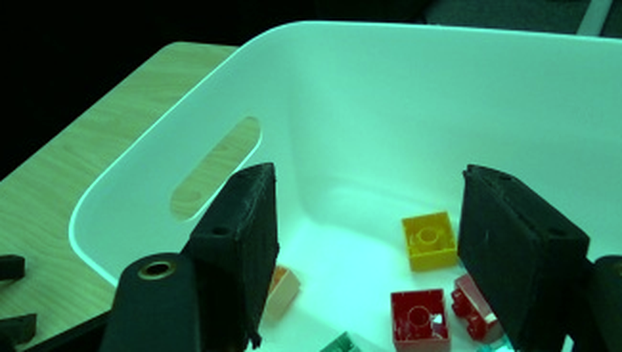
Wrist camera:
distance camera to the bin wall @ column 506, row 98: 0.21 m
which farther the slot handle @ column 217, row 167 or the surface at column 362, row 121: the slot handle @ column 217, row 167
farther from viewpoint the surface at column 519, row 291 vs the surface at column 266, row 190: the surface at column 266, row 190
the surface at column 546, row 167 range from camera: 0.23 m
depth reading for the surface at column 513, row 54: 0.20 m
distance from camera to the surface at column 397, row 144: 0.29 m
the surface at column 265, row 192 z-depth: 0.10 m
